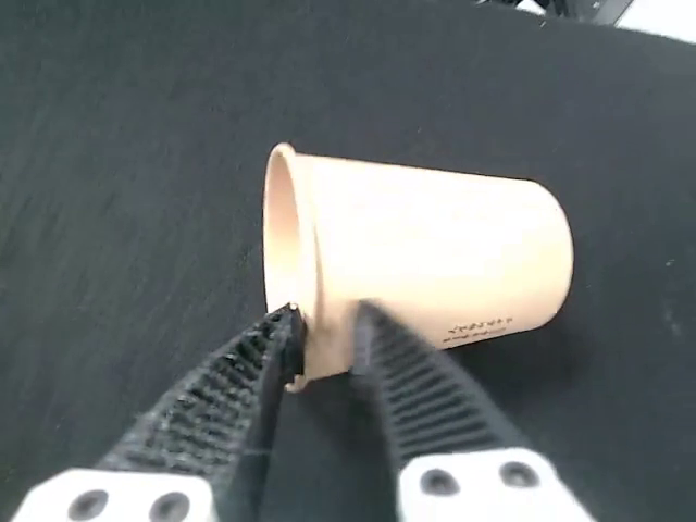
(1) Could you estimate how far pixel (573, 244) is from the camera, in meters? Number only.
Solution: 0.21
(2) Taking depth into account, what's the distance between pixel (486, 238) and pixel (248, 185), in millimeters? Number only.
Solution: 109
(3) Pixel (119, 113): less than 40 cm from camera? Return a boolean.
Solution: True
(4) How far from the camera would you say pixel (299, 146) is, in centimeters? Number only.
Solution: 22
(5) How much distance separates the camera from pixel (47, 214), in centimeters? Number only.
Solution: 20
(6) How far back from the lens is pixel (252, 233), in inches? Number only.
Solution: 8
